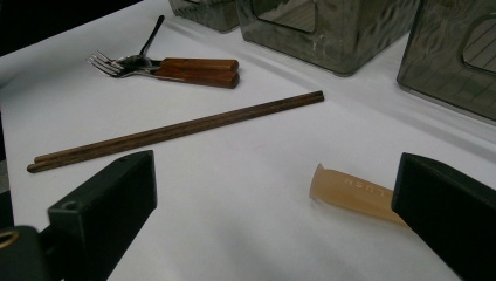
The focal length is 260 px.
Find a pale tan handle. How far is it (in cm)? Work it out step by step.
Location: (343, 190)
Edge pixels: (357, 210), (365, 181)
Size in the image = sqrt((365 - 357)^2 + (210 - 181)^2) = 30 px
True size ≈ 1.6 cm
Depth = focal length * true size / size in the image = 260 * 1.6 / 30 = 13.9 cm
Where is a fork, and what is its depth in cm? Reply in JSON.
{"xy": [200, 76], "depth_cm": 25.1}
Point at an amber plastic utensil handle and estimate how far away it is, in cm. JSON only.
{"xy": [225, 79], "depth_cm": 23.9}
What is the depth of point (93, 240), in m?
0.058
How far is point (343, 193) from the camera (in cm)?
13.8
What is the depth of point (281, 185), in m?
0.160
